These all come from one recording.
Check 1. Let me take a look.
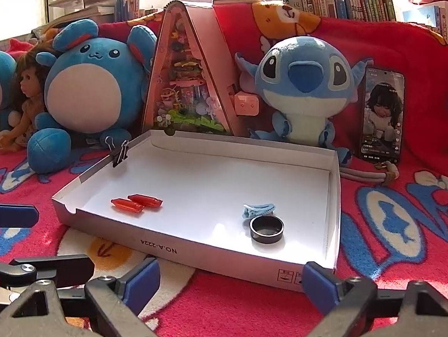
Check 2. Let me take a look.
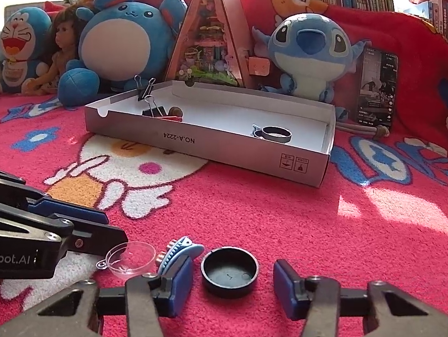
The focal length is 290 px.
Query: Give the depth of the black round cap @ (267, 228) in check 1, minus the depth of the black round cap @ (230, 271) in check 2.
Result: 0.125 m.
